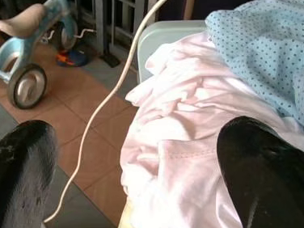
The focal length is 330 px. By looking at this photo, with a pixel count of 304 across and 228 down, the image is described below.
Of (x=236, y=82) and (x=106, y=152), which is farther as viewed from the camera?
(x=106, y=152)

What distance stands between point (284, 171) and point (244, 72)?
0.864 ft

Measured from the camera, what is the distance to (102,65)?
1335 mm

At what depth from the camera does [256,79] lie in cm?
31.0

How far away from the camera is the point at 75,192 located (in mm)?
930

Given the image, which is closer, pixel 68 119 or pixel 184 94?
pixel 184 94

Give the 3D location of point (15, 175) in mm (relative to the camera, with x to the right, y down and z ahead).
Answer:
(-28, 13, 65)

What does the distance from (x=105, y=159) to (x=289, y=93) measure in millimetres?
772

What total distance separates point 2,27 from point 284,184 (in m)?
1.165

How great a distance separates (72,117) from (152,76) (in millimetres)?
742

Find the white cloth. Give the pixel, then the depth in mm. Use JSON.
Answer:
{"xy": [181, 177], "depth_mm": 215}

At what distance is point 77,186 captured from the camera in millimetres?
943

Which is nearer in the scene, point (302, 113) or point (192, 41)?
point (302, 113)

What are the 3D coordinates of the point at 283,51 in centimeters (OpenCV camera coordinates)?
(12.4, -5.9, 32.3)

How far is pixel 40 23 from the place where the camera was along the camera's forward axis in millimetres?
1173

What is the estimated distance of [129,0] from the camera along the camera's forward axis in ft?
3.940

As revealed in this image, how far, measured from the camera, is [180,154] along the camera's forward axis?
0.745 feet

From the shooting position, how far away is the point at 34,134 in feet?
0.267
